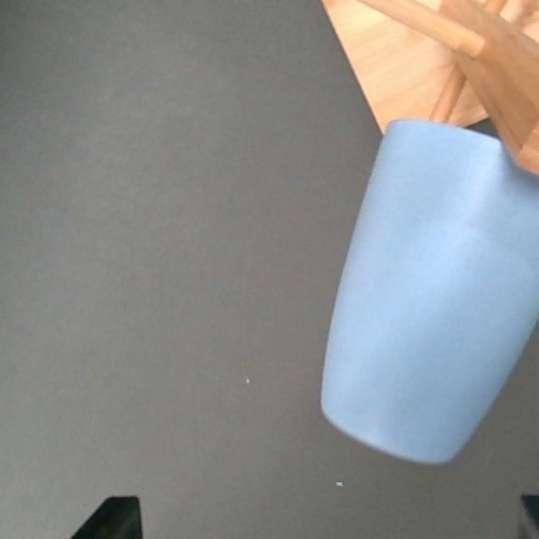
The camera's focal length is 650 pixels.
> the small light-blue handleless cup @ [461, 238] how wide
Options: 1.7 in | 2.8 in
2.8 in
